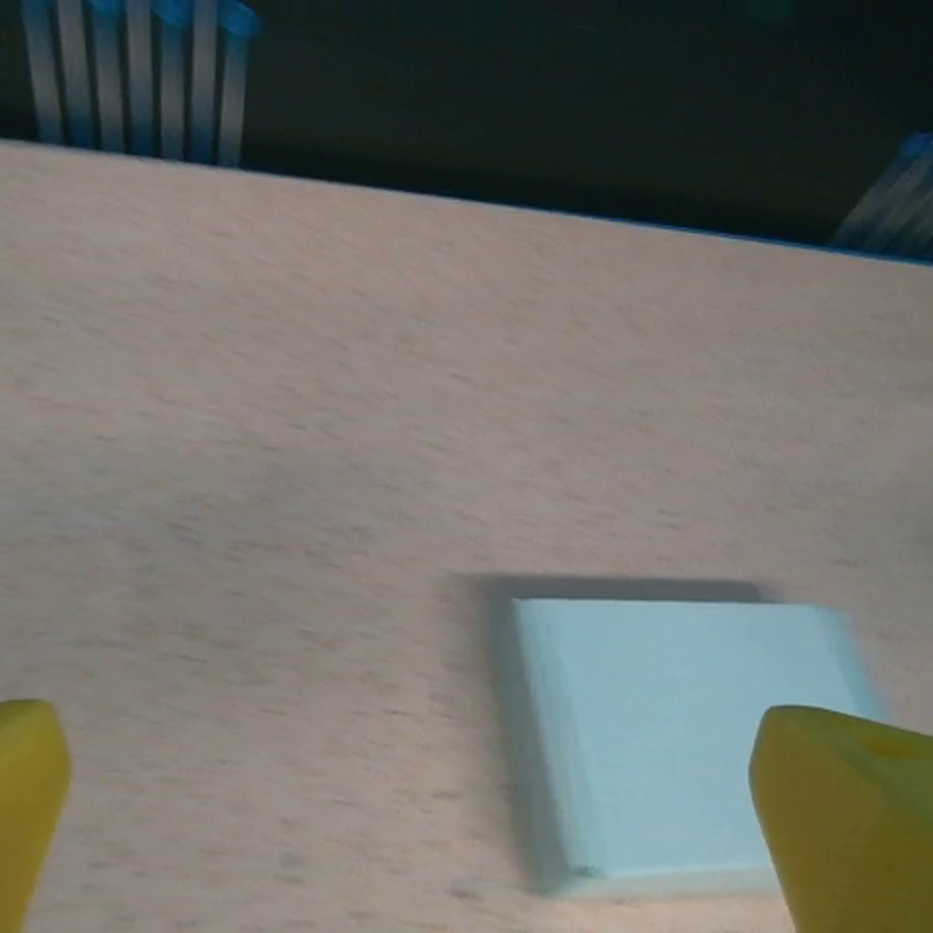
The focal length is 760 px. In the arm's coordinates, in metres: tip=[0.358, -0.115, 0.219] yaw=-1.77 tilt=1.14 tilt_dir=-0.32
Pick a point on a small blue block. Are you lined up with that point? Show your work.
Small blue block: pixel (636, 700)
Going straight down, the gripper lands at: (248, 930)
Offset right in the image ≈ 0.135 m
Offset up in the image ≈ 0.078 m
Image right, in the arm's axes = (cos(yaw), sin(yaw)) = (cos(-1.77), sin(-1.77)) = (-0.198, -0.980)
Image up, in the arm's axes = (-sin(yaw), cos(yaw)) = (0.980, -0.198)
Move = offset right * image right + offset up * image up = 0.135 * (-0.198, -0.980) + 0.078 * (0.980, -0.198) = (0.050, -0.148) m
Target = tip + move = (0.358, -0.115) + (0.050, -0.148) = (0.408, -0.263) m
Length of the move = sqrt(0.050^2 + (-0.148)^2) = 0.156 m
Lined up (within 0.02 m)? 0.156 >= 0.02, so no
